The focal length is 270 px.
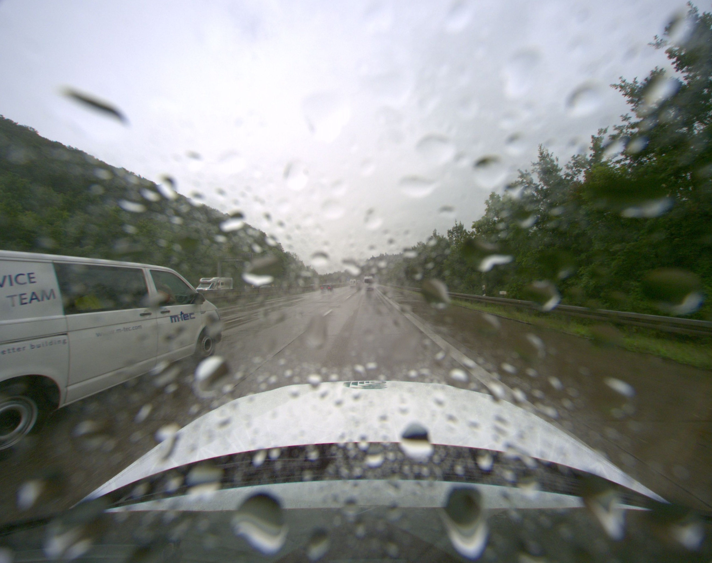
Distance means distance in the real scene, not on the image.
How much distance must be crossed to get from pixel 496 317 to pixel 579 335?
4335 millimetres

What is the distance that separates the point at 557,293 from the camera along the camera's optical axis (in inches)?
563

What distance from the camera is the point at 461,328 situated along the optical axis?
8404 mm

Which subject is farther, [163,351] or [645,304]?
[645,304]

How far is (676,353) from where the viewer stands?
4.81 meters

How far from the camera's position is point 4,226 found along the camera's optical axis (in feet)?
93.6

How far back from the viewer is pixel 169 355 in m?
4.22

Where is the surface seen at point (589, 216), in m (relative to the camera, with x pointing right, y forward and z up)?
(10.45, 12.18, 2.87)

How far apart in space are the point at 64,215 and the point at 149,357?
49041 millimetres

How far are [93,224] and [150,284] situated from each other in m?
51.5

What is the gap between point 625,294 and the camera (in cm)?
1083

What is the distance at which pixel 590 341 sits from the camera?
6.29 metres

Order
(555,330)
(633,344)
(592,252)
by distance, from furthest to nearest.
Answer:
(592,252) > (555,330) > (633,344)

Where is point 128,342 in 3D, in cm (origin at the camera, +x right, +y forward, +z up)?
(-312, 357, -83)

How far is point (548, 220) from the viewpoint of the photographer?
15.6 meters

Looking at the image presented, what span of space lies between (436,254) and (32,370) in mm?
36727

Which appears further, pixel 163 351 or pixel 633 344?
pixel 633 344

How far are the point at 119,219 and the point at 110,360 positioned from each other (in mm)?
52304

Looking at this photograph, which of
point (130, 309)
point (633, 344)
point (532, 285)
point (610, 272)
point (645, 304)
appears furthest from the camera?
point (532, 285)

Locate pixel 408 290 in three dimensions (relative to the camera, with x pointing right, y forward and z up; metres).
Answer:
(7.02, 39.65, -1.55)

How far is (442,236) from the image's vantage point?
4344 cm

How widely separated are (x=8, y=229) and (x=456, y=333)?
47.4 m

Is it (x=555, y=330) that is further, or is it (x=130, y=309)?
(x=555, y=330)
